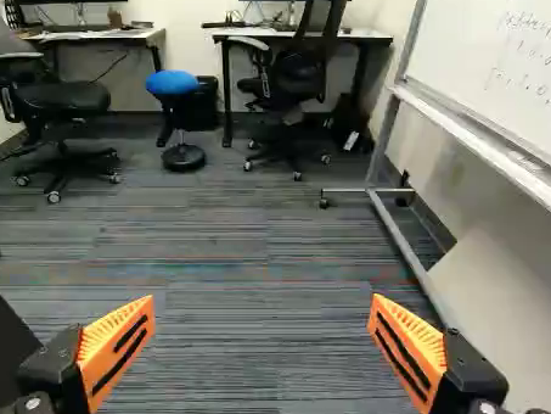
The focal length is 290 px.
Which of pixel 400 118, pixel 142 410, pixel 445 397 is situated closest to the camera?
pixel 445 397

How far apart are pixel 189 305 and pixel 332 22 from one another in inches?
62.90

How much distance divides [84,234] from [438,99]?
5.643 feet

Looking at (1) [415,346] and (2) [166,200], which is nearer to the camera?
(1) [415,346]

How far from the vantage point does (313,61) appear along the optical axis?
1772 millimetres

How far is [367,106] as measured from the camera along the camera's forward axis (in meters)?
2.568

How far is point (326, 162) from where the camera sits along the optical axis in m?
2.258

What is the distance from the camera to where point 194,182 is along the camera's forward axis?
6.428 ft

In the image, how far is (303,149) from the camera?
248.5cm

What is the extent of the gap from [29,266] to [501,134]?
6.133 ft

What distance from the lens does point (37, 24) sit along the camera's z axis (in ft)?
7.497

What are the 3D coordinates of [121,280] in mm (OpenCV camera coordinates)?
(-695, 328, 1224)

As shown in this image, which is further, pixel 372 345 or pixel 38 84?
pixel 38 84

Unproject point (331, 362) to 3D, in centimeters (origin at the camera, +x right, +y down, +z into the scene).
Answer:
(19.9, 55.0, 99.0)

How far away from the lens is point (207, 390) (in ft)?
2.872

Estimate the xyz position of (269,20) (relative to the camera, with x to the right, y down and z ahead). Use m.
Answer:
(-0.057, -1.455, 2.430)

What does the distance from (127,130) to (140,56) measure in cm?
63.1

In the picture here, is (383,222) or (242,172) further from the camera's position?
(242,172)

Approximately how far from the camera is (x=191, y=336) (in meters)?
1.027

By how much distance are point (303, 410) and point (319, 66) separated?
181.1 centimetres

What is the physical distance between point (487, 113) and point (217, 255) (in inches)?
45.03

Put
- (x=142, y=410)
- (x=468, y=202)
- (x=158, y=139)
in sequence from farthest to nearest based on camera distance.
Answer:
1. (x=158, y=139)
2. (x=468, y=202)
3. (x=142, y=410)

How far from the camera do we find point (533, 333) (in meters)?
0.845
